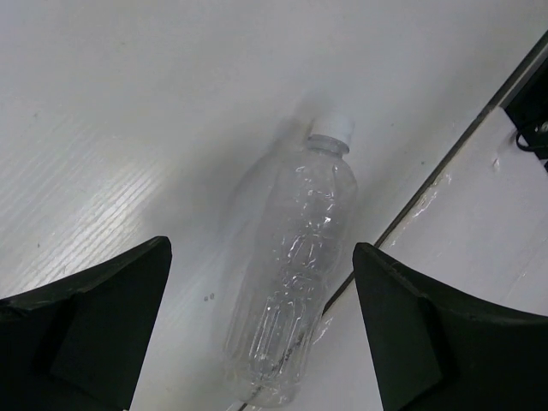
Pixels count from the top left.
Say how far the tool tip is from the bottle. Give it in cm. 11.7 cm
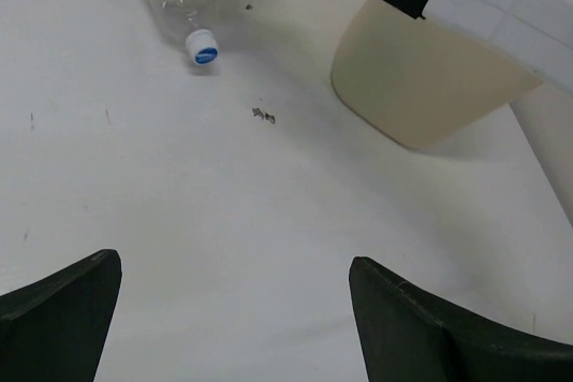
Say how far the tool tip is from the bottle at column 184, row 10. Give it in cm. 42.2 cm
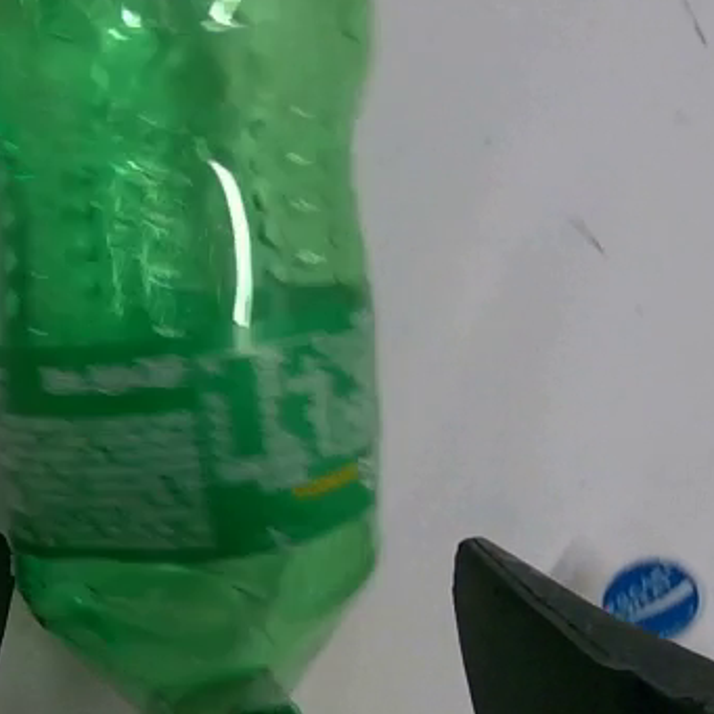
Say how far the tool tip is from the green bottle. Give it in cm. 7.7 cm
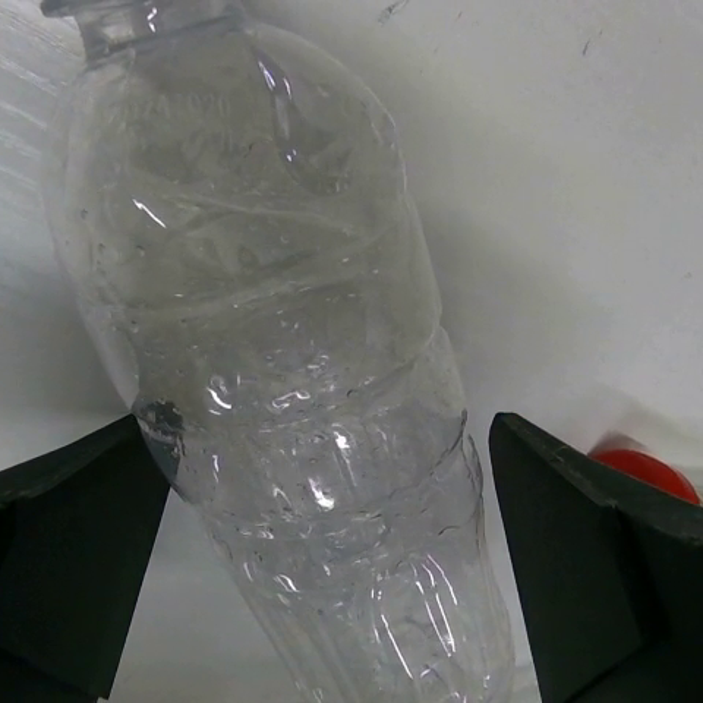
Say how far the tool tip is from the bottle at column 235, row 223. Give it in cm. 5.8 cm
